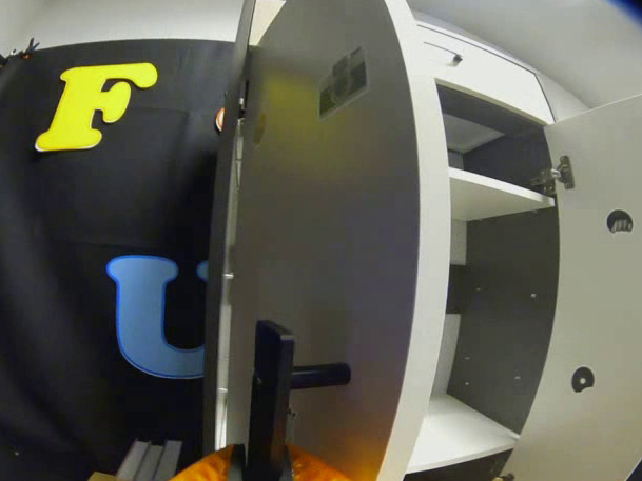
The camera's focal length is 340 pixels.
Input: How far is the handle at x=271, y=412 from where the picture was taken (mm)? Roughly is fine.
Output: The handle at x=271, y=412 is at a depth of 101 mm.
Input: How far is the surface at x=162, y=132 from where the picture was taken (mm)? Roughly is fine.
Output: The surface at x=162, y=132 is at a depth of 690 mm.
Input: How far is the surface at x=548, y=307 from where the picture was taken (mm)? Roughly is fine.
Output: The surface at x=548, y=307 is at a depth of 462 mm.
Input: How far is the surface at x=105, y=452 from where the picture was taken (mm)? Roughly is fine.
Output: The surface at x=105, y=452 is at a depth of 544 mm.
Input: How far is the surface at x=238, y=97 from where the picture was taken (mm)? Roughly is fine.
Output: The surface at x=238, y=97 is at a depth of 337 mm.
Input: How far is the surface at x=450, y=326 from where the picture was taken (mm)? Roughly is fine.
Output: The surface at x=450, y=326 is at a depth of 712 mm.
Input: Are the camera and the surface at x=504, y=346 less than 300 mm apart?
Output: nope
